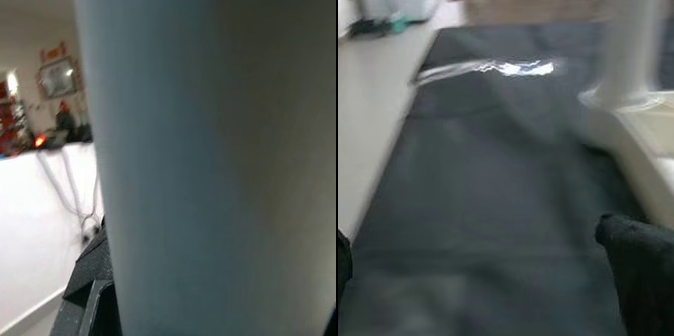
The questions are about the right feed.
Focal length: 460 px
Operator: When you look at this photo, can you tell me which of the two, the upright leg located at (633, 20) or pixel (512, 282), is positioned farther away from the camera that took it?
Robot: the upright leg located at (633, 20)
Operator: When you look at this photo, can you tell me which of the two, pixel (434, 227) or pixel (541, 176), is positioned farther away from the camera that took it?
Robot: pixel (541, 176)
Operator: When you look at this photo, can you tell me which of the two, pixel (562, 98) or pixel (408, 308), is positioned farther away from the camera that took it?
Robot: pixel (562, 98)
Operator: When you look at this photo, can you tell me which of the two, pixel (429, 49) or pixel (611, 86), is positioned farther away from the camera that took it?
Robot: pixel (429, 49)
